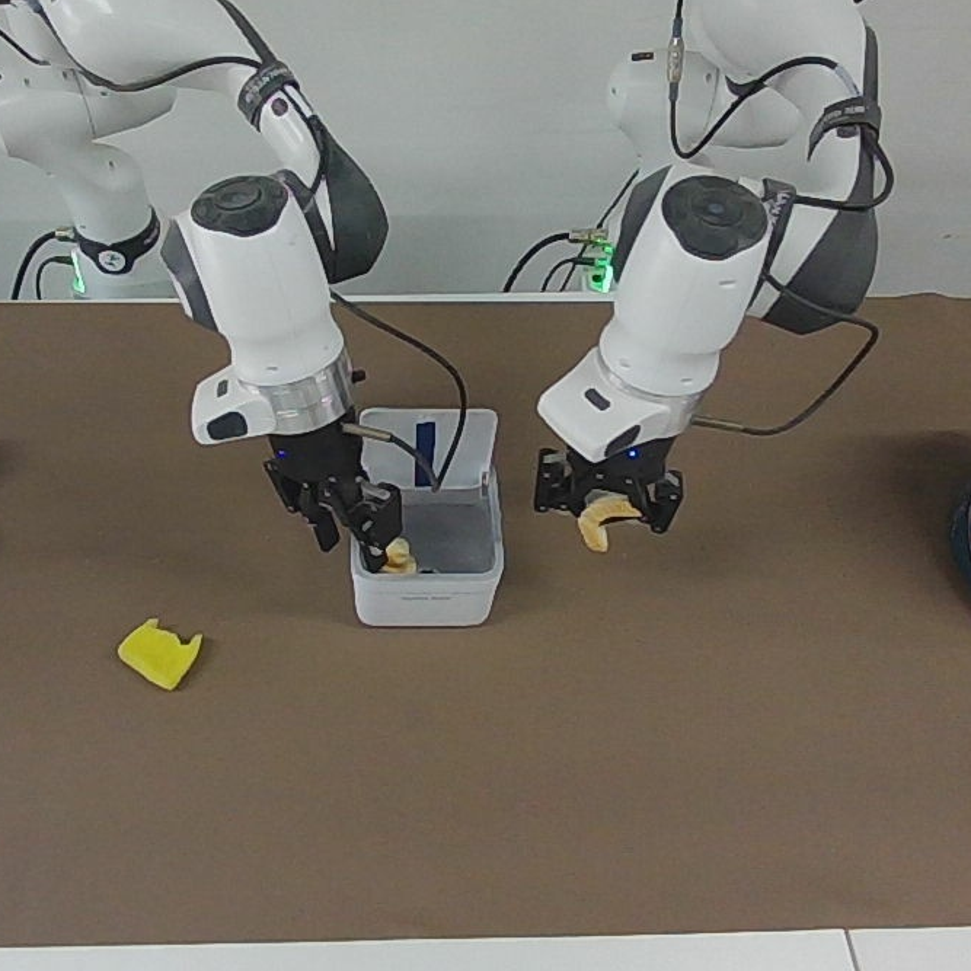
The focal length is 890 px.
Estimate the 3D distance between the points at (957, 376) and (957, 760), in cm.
54.3
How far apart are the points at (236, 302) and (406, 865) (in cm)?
53.1
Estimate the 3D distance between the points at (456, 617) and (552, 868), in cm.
25.1
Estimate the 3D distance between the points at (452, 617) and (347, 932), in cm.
30.7
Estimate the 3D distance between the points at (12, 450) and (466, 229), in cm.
117.7
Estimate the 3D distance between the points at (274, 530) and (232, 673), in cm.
17.4
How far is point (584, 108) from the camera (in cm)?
171.2
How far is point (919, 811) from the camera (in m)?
0.855
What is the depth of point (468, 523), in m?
1.023
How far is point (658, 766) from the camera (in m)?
0.874
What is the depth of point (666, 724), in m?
0.900
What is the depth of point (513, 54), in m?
1.623
